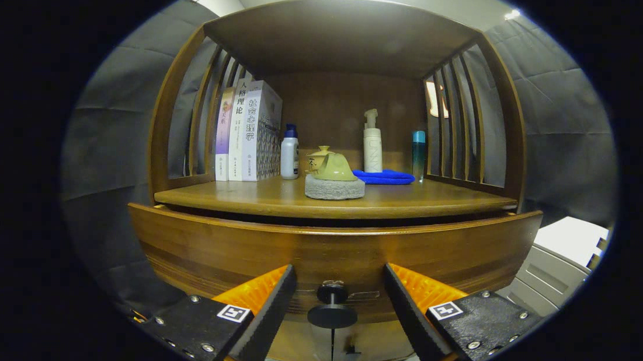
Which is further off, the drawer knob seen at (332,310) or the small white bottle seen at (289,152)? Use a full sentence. Looking at the drawer knob seen at (332,310) and the small white bottle seen at (289,152), the one further back is the small white bottle.
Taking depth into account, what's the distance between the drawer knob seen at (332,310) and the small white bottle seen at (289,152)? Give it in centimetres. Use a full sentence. Taking depth into account, the drawer knob seen at (332,310) and the small white bottle seen at (289,152) are 36.8 cm apart.
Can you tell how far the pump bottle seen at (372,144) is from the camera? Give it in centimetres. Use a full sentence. From the lens, the pump bottle seen at (372,144) is about 44.3 cm away.
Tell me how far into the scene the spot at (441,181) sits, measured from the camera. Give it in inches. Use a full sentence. Measured from the camera, the spot at (441,181) is 16.1 in away.
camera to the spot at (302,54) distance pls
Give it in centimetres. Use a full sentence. In this image, the depth of the spot at (302,54) is roughly 39.6 cm.
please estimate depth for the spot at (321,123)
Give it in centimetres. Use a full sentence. The spot at (321,123) has a depth from the camera of 53.4 cm.
